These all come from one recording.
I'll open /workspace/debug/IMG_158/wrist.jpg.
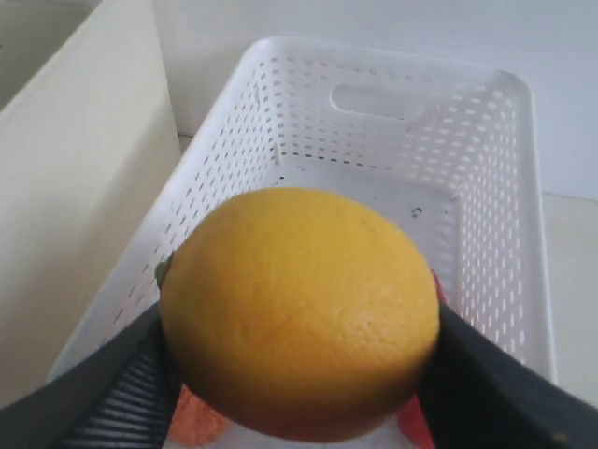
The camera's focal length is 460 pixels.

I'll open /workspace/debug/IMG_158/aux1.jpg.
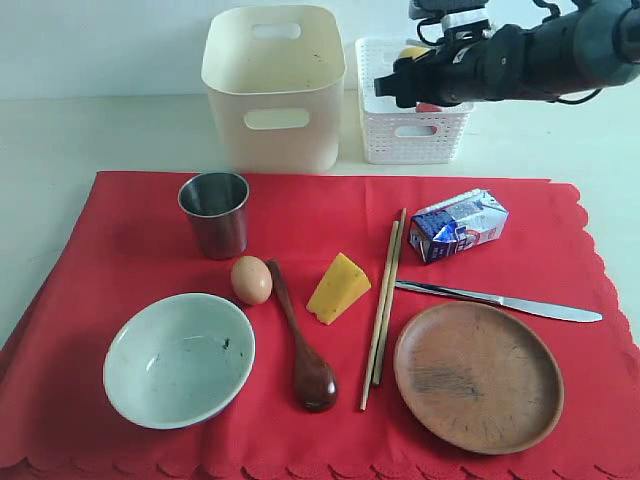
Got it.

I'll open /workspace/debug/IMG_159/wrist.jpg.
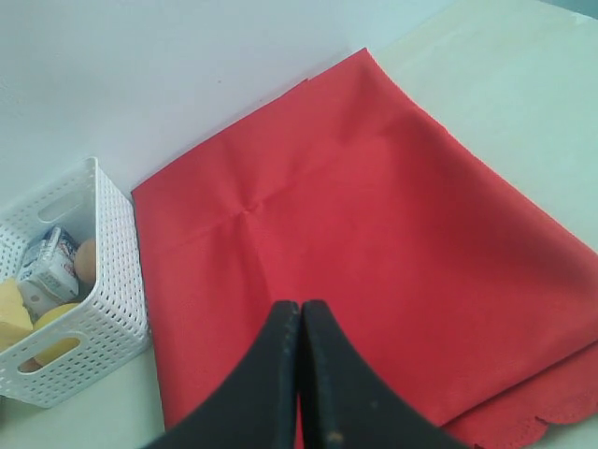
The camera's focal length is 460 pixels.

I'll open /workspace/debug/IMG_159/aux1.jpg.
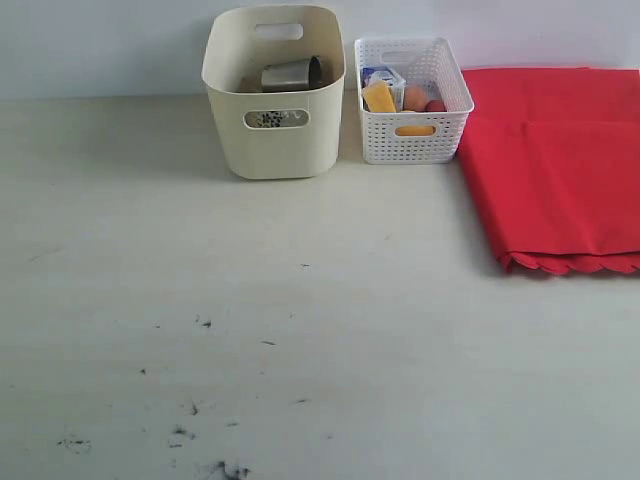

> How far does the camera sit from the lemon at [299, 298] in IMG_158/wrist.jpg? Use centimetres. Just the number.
8.2
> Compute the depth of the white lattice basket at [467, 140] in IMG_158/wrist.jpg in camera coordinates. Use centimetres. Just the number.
26.5
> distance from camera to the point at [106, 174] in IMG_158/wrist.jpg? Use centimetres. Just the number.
20.0
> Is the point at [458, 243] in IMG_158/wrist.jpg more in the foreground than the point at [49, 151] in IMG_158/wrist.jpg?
no
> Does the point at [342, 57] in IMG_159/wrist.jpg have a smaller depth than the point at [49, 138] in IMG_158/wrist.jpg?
no
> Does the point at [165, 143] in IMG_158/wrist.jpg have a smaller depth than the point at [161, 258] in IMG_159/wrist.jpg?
yes
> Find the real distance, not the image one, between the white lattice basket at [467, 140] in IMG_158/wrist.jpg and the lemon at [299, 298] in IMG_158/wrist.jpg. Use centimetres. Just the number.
21.4
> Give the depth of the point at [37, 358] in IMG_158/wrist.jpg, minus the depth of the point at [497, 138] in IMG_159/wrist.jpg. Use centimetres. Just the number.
-21.9
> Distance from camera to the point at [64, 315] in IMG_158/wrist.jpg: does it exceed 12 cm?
yes
